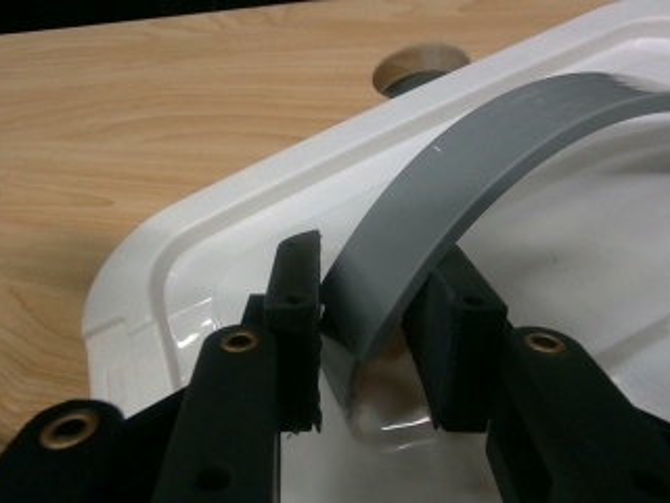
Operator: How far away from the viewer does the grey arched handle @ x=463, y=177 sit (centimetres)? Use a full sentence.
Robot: The depth of the grey arched handle @ x=463, y=177 is 7.7 cm.
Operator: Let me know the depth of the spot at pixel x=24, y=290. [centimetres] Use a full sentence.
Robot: The depth of the spot at pixel x=24, y=290 is 20.9 cm.
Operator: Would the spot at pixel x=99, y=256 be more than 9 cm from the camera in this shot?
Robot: Yes
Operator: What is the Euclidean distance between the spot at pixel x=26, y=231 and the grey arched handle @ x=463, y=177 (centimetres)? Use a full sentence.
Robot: The direct distance between the spot at pixel x=26, y=231 and the grey arched handle @ x=463, y=177 works out to 24.5 cm.
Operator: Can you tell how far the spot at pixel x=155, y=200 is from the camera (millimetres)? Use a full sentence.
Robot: Looking through the camera, the spot at pixel x=155, y=200 is about 226 mm away.
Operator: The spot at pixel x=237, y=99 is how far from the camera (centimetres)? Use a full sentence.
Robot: The spot at pixel x=237, y=99 is at a depth of 26.4 cm.
